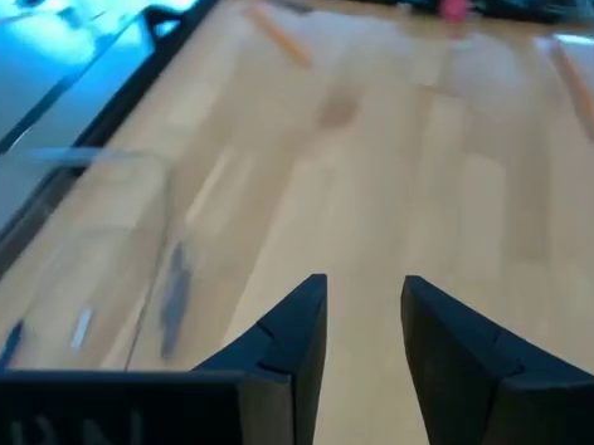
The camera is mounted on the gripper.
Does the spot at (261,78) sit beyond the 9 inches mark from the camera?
Yes
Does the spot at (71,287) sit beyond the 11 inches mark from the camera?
Yes
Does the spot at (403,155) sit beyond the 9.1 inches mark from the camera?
Yes
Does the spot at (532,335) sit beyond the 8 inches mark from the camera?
Yes
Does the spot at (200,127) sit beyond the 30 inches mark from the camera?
No
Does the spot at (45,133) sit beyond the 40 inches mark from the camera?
No
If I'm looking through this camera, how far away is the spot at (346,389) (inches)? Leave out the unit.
13.1
